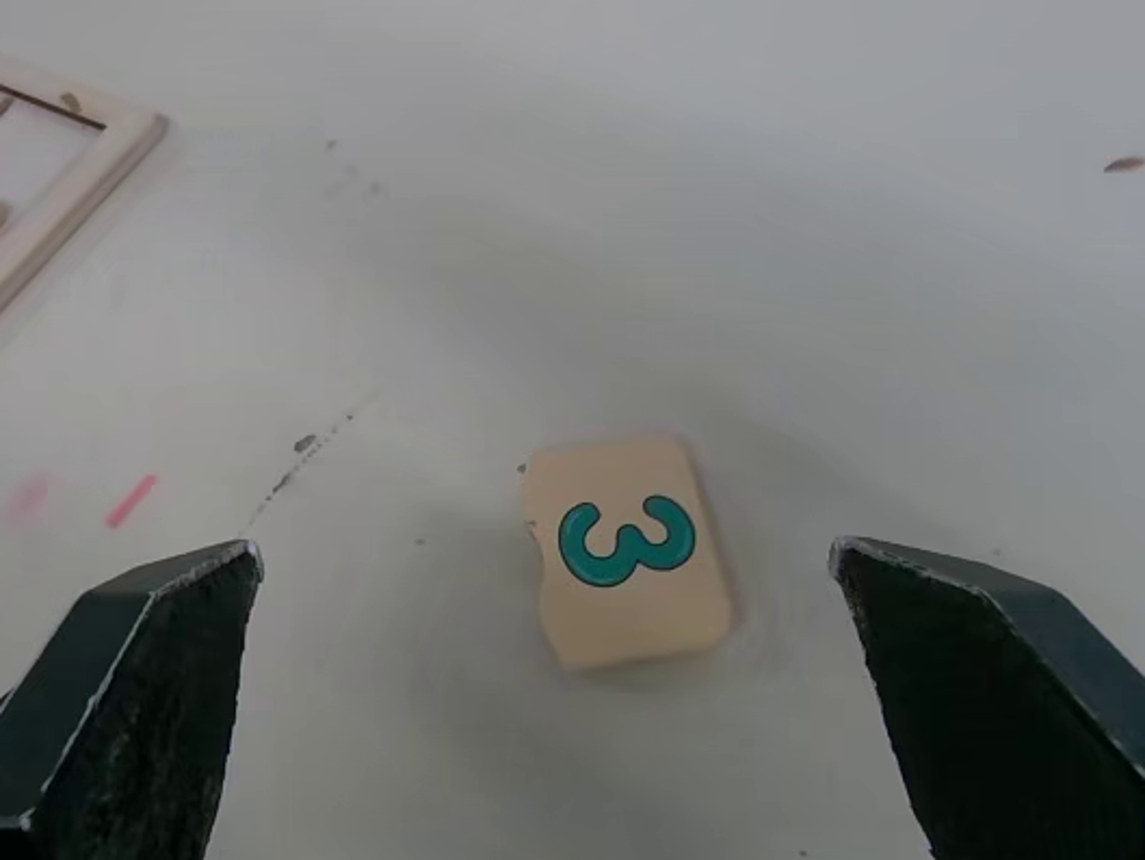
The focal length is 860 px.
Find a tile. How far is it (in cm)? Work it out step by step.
Position in the image: (633, 590)
Endpoints: (544, 562), (713, 535)
Size in the image = sqrt((713 - 544)^2 + (562 - 535)^2) = 171 px
Actual size: about 2.7 cm
Depth = focal length * actual size / size in the image = 860 * 2.7 / 171 = 13.6 cm
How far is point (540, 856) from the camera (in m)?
0.118
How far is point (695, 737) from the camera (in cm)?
12.2
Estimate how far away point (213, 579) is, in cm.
8.7
